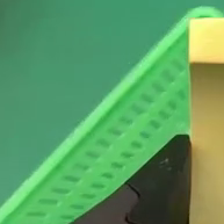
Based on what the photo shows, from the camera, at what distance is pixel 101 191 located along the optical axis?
209 millimetres

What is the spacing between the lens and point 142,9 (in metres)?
0.23

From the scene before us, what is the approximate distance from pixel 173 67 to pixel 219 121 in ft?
0.31

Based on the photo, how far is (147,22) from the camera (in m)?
0.23

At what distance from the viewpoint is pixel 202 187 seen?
8.6 cm

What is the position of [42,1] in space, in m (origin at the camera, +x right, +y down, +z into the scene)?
(-0.043, -0.071, 0.255)

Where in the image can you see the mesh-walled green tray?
[123, 128]

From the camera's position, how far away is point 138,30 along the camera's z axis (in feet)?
0.76

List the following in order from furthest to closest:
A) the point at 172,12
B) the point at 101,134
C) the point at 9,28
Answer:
the point at 9,28 → the point at 172,12 → the point at 101,134

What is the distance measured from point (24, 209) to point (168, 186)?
11.6cm

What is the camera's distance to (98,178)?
200mm

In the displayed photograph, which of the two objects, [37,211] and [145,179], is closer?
[145,179]

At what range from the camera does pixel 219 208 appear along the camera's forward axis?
83mm

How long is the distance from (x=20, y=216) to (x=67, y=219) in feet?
0.11

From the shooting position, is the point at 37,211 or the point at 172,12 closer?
the point at 37,211

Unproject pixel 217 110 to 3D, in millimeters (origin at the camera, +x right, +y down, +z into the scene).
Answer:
(25, 0, 86)

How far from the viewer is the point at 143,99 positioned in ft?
0.59
